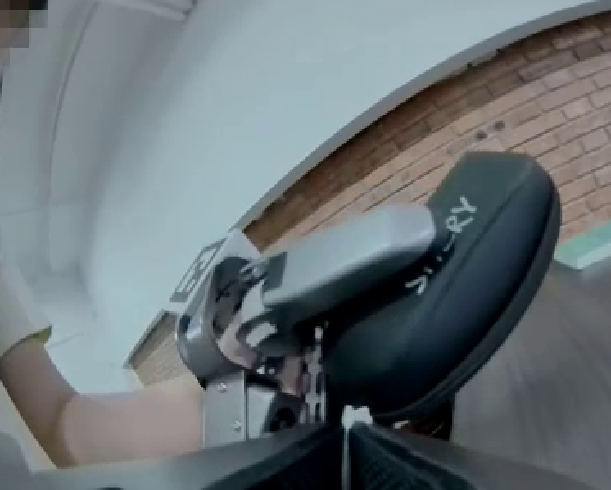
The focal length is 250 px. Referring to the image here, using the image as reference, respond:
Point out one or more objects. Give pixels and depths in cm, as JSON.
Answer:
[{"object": "case", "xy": [466, 282], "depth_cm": 8.8}]

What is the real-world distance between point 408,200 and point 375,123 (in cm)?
30.8

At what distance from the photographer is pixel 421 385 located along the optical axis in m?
0.087

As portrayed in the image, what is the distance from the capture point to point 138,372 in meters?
2.886

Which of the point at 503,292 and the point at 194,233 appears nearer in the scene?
the point at 503,292

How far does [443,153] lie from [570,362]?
734 mm

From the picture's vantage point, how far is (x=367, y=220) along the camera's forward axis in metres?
0.112

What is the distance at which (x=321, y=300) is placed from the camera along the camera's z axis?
0.374 feet

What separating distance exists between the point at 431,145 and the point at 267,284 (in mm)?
853

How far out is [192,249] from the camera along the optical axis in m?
1.346

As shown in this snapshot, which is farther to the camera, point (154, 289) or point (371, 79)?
point (154, 289)

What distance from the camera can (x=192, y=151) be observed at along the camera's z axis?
122.7 cm

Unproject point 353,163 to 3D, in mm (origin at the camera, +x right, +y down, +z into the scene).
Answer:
(171, -313, 924)

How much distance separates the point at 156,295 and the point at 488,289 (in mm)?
2045

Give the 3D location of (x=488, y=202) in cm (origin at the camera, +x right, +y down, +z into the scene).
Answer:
(8.2, -2.3, 9.6)

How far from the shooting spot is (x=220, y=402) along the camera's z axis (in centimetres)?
12.2

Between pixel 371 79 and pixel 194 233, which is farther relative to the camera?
pixel 194 233

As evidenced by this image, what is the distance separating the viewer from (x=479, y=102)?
2.160 ft
